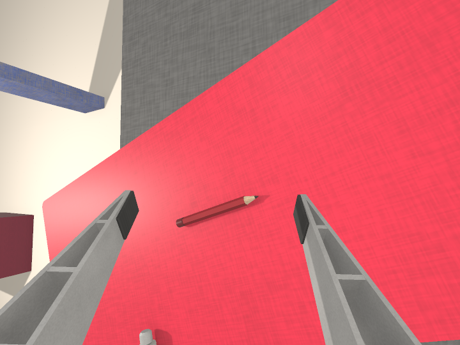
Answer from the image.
jaw tips to the pencil forward along the tool axis:
6.6 cm
the surface at 82,222 distance along gripper axis:
14.2 cm
range to the surface at 60,198 from gripper tips:
37.2 cm
the surface at 267,42 lateral side vs the fingertips:
right
